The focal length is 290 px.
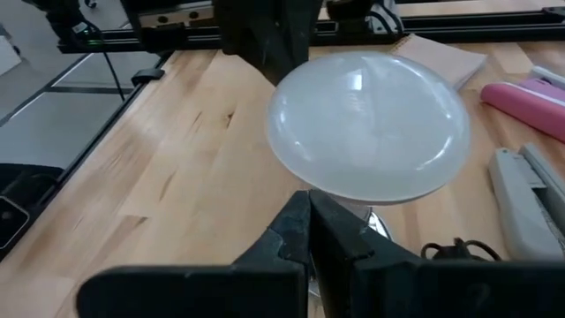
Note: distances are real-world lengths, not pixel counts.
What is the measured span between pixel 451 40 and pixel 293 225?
53.4cm

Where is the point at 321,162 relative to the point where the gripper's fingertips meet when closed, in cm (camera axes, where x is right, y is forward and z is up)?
(0.4, 0.1, 1.7)

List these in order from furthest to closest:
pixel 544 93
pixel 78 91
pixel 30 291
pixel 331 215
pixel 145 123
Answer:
pixel 78 91 > pixel 145 123 > pixel 544 93 > pixel 30 291 > pixel 331 215

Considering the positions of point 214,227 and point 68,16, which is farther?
point 68,16

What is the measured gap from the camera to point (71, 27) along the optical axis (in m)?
0.573

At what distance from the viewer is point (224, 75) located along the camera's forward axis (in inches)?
18.81

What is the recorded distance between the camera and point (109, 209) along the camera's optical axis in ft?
1.035

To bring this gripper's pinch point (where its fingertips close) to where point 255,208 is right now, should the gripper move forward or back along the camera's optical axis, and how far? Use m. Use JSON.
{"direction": "forward", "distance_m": 0.189}

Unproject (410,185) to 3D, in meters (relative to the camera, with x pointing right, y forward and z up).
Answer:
(0.046, 0.103, -0.010)

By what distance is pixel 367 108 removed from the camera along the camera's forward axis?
0.392ft

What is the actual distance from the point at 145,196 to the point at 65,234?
0.086 meters

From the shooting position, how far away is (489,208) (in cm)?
26.9

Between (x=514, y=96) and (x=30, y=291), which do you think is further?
(x=514, y=96)

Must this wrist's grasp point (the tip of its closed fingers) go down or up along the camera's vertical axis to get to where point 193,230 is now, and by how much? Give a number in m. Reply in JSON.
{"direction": "down", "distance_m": 0.054}

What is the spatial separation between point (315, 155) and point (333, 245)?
0.151 feet

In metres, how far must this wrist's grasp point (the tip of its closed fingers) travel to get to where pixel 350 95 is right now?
0.053

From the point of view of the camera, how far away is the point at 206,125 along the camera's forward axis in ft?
1.296

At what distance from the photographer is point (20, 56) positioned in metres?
2.067

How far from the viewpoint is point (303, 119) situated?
121 millimetres

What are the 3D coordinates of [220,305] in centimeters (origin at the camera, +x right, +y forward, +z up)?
(-0.8, 3.5, -1.8)

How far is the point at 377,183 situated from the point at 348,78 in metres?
0.055

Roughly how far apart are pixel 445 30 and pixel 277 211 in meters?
0.437

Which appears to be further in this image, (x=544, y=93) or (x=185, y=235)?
(x=544, y=93)

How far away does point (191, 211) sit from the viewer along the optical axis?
0.303 metres

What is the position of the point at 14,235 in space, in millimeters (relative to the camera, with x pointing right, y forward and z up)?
(-278, 295, -79)

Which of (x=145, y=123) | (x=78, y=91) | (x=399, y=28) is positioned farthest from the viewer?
(x=78, y=91)

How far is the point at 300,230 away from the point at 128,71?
613 mm
